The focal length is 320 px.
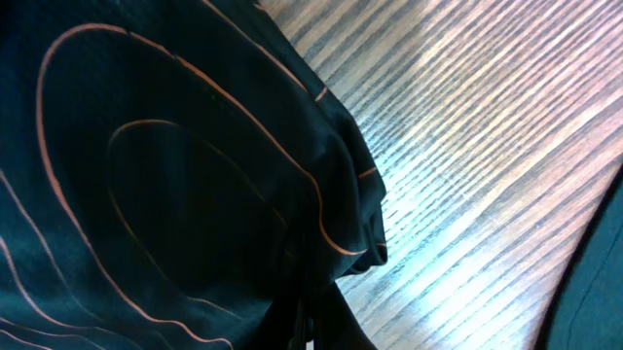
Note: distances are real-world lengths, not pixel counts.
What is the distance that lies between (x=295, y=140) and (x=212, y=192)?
0.086 feet

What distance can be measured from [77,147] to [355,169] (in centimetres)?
6.9

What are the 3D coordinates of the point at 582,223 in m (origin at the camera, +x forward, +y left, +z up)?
(0.121, -0.106, -0.019)

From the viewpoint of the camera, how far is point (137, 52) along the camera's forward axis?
68 mm

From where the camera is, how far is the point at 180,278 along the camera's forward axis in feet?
0.31

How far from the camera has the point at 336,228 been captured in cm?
9.0

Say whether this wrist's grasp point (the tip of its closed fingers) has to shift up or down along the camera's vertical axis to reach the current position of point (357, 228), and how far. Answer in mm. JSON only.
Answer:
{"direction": "up", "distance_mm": 19}

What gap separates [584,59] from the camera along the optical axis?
0.09 meters

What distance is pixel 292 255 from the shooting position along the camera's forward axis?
0.10 meters

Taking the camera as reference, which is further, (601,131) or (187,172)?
(601,131)

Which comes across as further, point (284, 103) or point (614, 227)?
point (614, 227)

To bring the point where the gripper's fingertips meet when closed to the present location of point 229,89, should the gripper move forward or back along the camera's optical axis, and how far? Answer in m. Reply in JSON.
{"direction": "back", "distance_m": 0.021}

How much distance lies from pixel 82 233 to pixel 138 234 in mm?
14

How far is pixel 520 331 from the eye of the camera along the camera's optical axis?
145mm

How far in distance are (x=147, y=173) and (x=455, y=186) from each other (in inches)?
3.52

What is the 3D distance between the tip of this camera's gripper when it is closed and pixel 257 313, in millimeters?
22

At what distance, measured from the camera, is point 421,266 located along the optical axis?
4.43 inches

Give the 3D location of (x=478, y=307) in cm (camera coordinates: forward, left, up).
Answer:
(13.0, -7.1, -5.6)

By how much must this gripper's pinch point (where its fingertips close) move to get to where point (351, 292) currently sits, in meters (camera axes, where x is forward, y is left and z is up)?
(0.016, -0.015, -0.007)

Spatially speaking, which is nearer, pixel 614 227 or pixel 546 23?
pixel 546 23

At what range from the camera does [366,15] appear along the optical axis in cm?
7.3

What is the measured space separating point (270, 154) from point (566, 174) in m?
0.10

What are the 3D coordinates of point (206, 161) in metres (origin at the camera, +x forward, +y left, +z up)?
(0.081, 0.026, 0.003)

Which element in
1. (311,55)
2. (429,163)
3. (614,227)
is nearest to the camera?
(311,55)

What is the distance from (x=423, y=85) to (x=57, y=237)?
10.4 cm

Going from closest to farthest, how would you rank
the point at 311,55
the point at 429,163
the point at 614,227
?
1. the point at 311,55
2. the point at 429,163
3. the point at 614,227

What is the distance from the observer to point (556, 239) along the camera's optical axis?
0.400 feet
